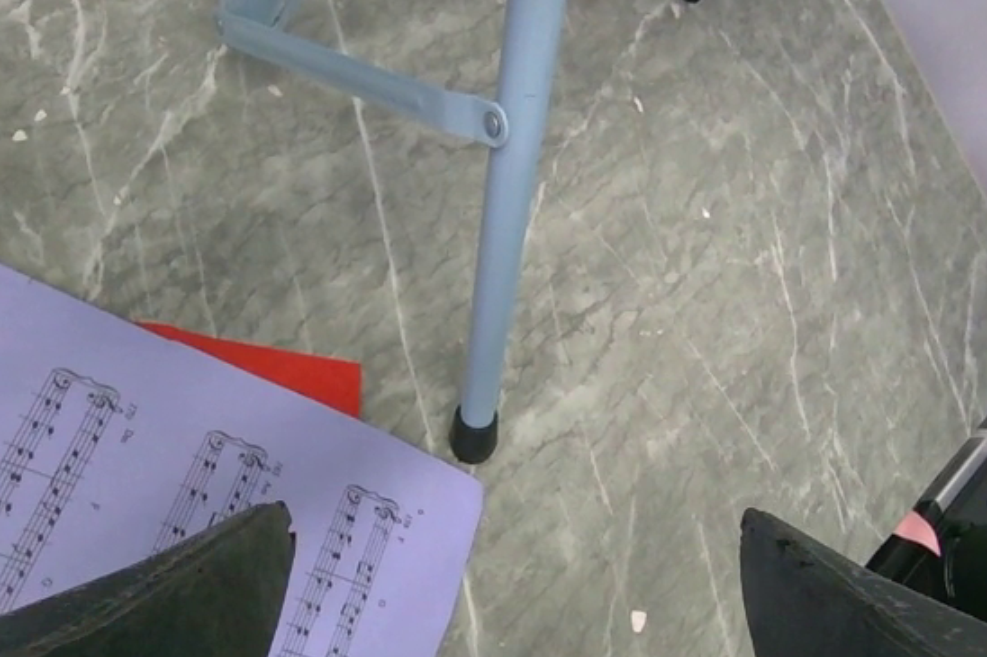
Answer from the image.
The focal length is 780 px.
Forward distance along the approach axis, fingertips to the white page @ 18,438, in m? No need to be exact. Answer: 0.07 m ahead.
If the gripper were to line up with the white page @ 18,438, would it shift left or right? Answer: Left.
